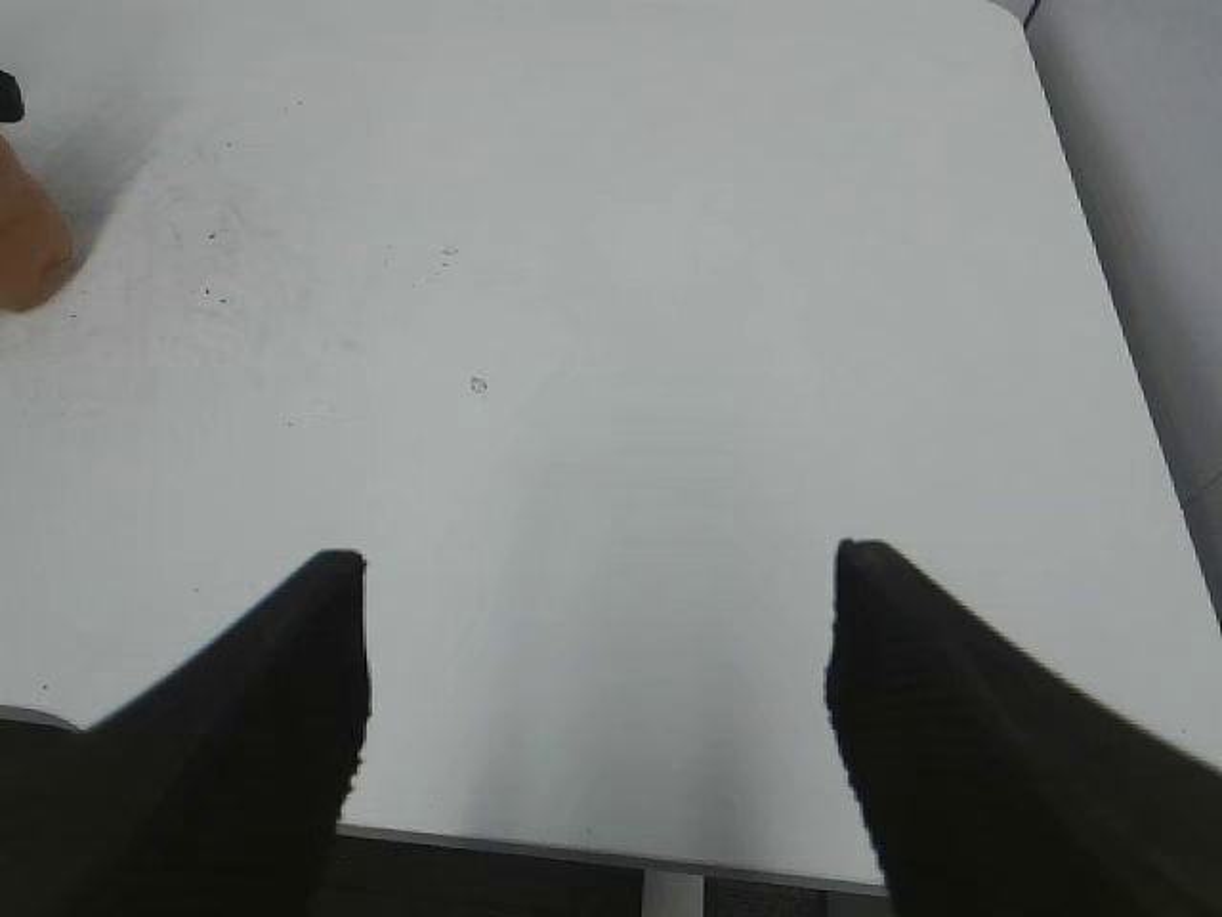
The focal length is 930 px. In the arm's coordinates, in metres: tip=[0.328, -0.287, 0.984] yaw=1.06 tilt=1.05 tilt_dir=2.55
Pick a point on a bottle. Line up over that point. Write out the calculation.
Bottle: at (21, 237)
Where the gripper would land: (493, 904)
Gap right in the image ≈ -0.207 m
Gap up in the image ≈ 0.239 m
Image right, in the arm's axes = (cos(yaw), sin(yaw)) = (cos(1.06), sin(1.06)) = (0.489, 0.872)
Image up, in the arm's axes = (-sin(yaw), cos(yaw)) = (-0.872, 0.489)
Move = gap right × image right + gap up × image up = -0.207 × (0.489, 0.872) + 0.239 × (-0.872, 0.489) = (-0.310, -0.064) m
Target = tip + move = (0.328, -0.287) + (-0.310, -0.064) = (0.018, -0.351) m
Distance to move = √((-0.310)² + (-0.064)²) = 0.317 m
Lined up already (within 0.02 m)? 0.317 ≥ 0.02, so no
